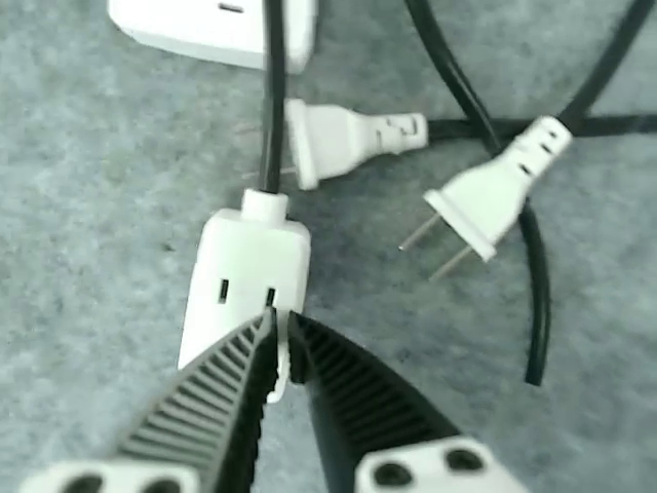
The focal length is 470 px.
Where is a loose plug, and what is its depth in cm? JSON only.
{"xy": [349, 139], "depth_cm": 11.8}
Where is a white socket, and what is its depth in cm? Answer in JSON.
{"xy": [237, 278], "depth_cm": 11.7}
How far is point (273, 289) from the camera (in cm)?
11.8
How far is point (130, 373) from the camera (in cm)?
13.7
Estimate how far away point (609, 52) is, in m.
0.12
